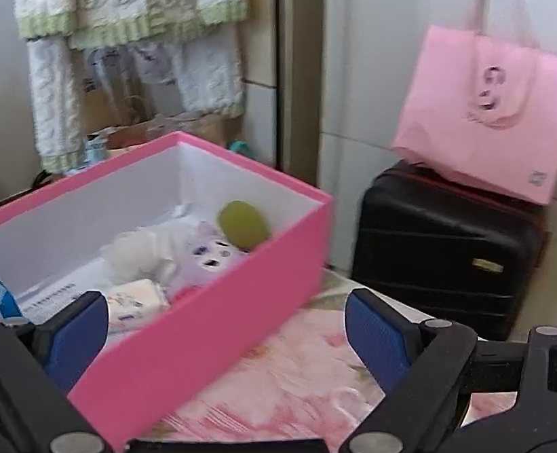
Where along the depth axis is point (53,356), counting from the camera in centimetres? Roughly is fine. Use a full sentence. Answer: The distance from the camera to point (53,356) is 10 centimeters.
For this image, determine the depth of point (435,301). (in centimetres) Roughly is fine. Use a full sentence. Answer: The distance from the camera to point (435,301) is 92 centimeters.
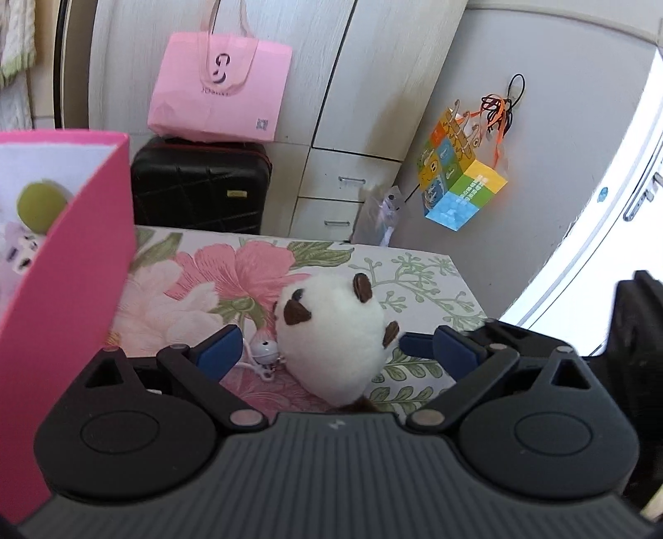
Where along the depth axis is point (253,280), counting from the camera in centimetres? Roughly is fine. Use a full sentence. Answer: The distance from the camera to point (253,280) is 26 centimeters.
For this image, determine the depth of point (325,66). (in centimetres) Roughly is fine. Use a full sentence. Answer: The distance from the camera to point (325,66) is 74 centimeters.
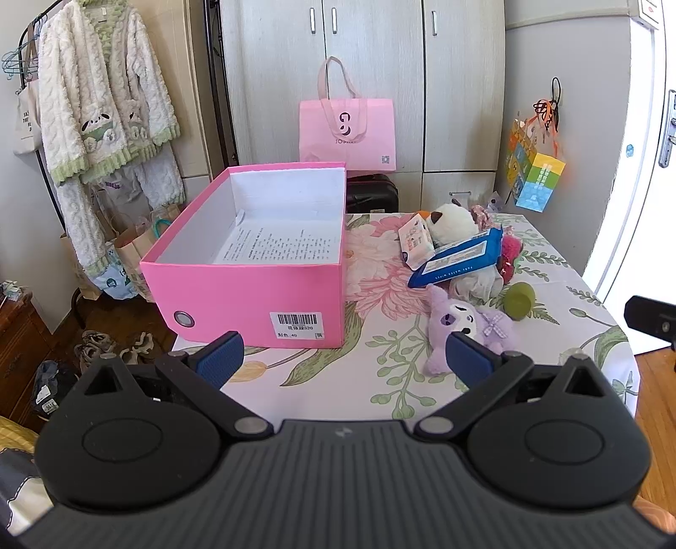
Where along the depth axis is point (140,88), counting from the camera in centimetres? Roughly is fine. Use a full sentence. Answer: The distance from the camera to point (140,88) is 83 centimeters.
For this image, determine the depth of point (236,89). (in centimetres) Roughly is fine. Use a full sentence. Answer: The distance from the camera to point (236,89) is 94 centimeters.
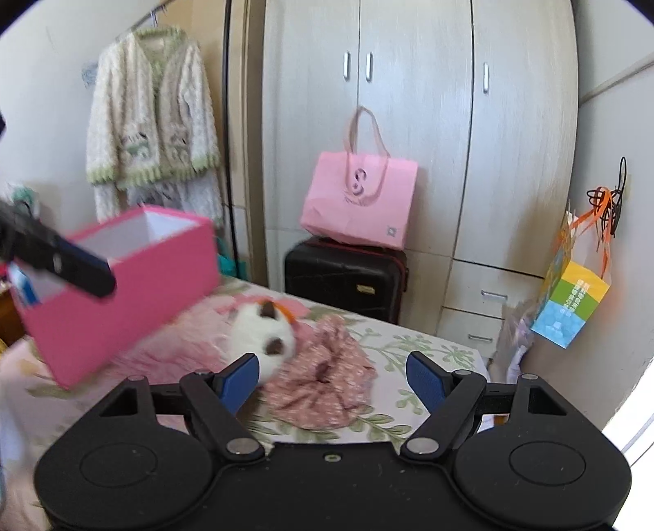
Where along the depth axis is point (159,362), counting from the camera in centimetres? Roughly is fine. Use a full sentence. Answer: The distance from the camera to point (159,362) is 29 centimeters.
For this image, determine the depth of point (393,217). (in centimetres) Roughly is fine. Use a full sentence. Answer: The distance from the camera to point (393,217) is 80 centimeters.
